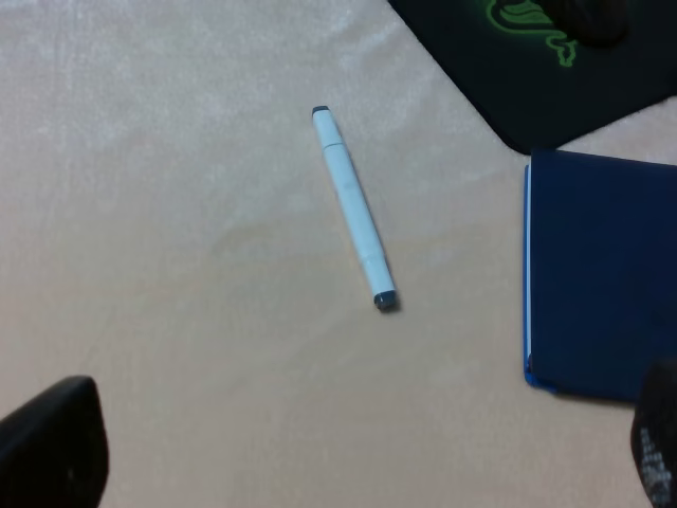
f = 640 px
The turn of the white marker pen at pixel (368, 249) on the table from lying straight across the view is 74°.
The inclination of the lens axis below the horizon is 60°.
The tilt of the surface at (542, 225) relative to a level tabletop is 3°.
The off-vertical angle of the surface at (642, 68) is 90°.
